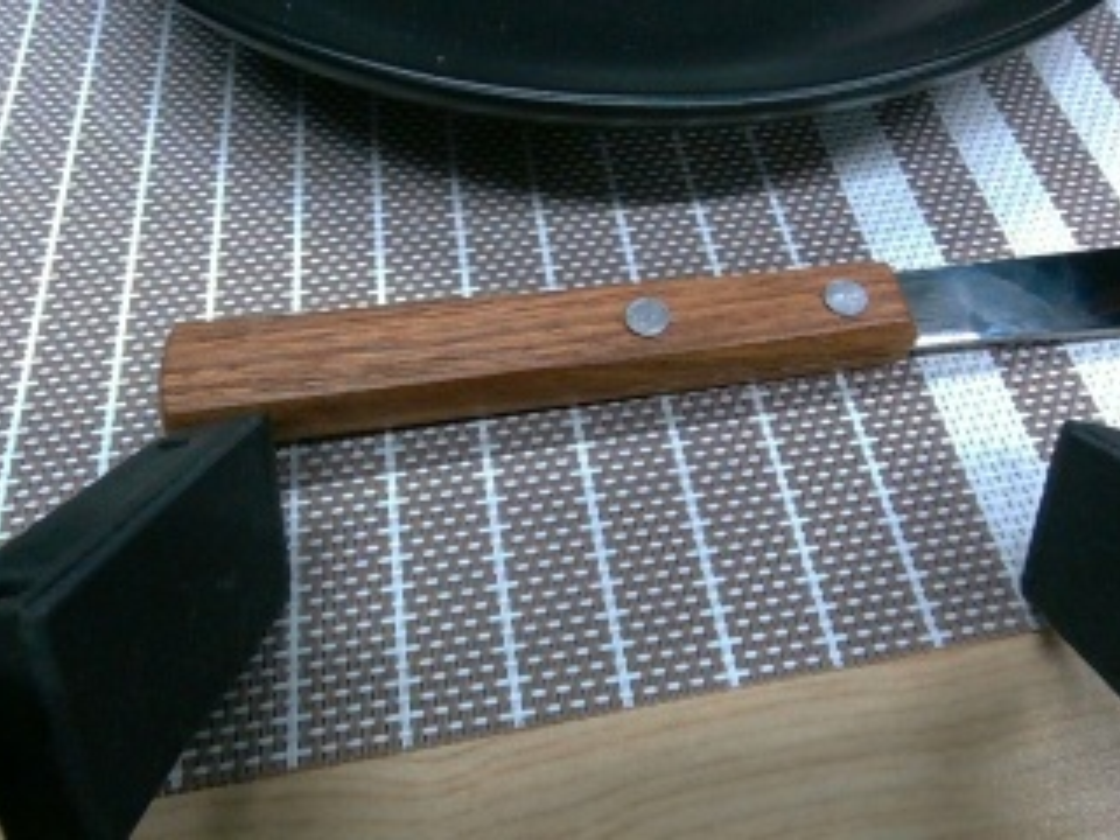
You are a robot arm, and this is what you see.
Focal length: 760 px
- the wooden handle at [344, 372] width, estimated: 15 mm
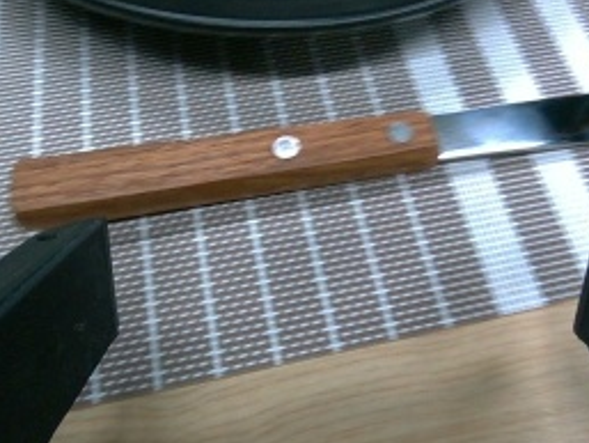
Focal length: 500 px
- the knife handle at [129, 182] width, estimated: 15 mm
